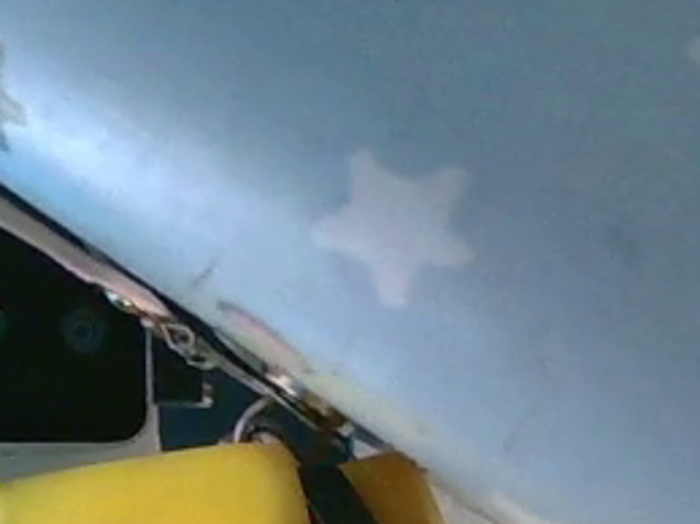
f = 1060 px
How far is the surface at [47, 460] from the surface at [98, 476]?
a: 56 cm
b: 29 cm
c: 8 cm
d: 15 cm
Answer:
c
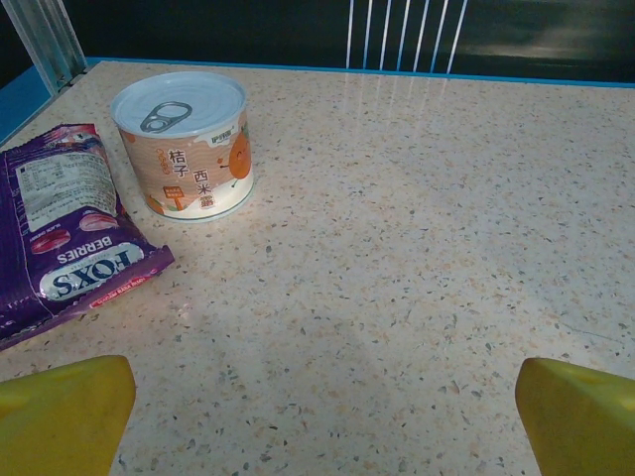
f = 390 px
How far is the surface at [407, 166] from the surface at [71, 16]?
a: 16 cm
b: 65 cm
c: 26 cm
d: 41 cm
Answer:
d
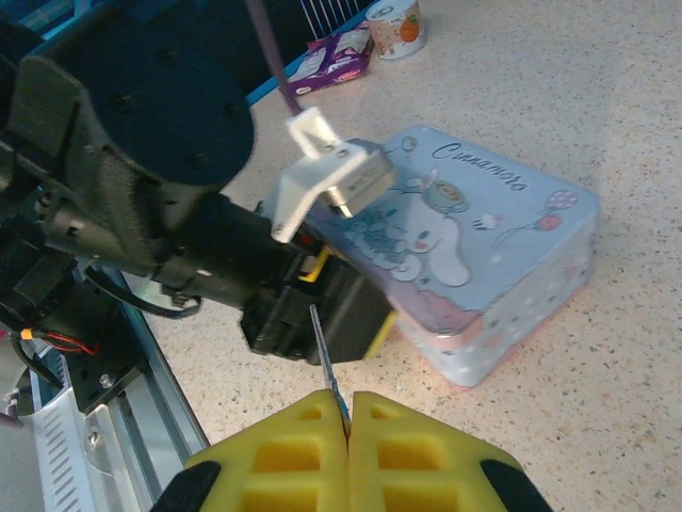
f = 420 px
How far is the surface at [231, 384] from the surface at [314, 84]?
a: 102 cm
b: 31 cm
c: 69 cm
d: 47 cm
Answer:
d
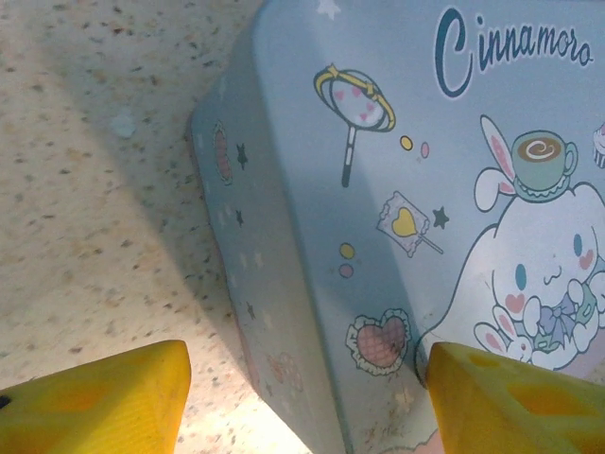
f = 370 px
How far is the surface at [551, 249] from the surface at [471, 370]?
a: 7 cm
b: 3 cm
c: 2 cm
Answer:
a
